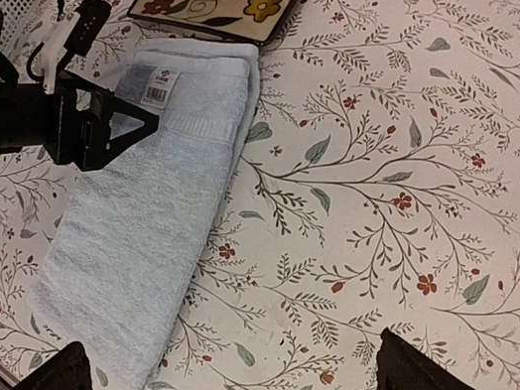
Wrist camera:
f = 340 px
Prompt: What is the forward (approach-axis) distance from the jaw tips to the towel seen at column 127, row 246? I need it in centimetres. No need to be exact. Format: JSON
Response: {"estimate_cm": 19}

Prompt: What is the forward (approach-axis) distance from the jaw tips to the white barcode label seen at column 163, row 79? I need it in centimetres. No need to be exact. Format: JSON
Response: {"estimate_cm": 30}

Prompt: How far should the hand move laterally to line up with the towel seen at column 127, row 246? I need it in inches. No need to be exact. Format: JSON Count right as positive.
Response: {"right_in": -4}

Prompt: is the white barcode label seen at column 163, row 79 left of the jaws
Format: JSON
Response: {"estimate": true}

